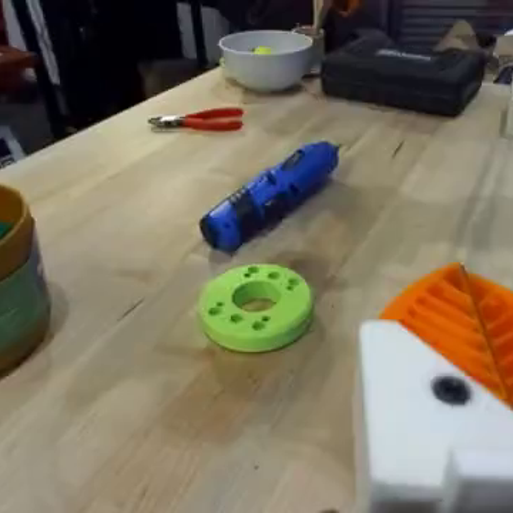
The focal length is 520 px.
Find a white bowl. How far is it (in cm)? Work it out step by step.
Pixel: (271, 71)
Edges: (224, 61), (311, 61)
Span in the image = 311 - 224 = 87 px
Physical span ≈ 13.7 cm
Distance from the camera = focal length · physical span / span in the image = 520 · 13.7 / 87 = 81.9 cm
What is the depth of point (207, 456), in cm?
31.8
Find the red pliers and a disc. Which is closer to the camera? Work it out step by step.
Red pliers: pixel (217, 120), depth ≈ 74.1 cm
Disc: pixel (255, 308), depth ≈ 42.2 cm
Comparison: 42.2 < 74.1
Answer: disc
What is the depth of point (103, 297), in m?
0.437
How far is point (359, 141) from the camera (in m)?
0.705
